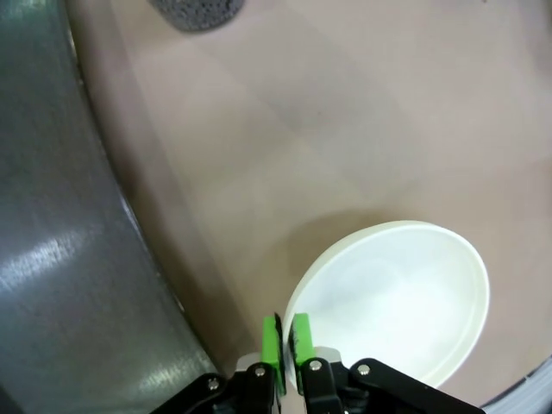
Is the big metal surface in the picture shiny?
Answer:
Yes, it has bright reflections on it.
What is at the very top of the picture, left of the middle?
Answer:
A dark grey, speckled object, partly cut off
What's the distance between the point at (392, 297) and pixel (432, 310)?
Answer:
The distance is about 25 mm.
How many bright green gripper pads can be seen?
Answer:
Two
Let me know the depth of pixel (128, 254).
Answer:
Pixel (128, 254) sits about 167 mm away.
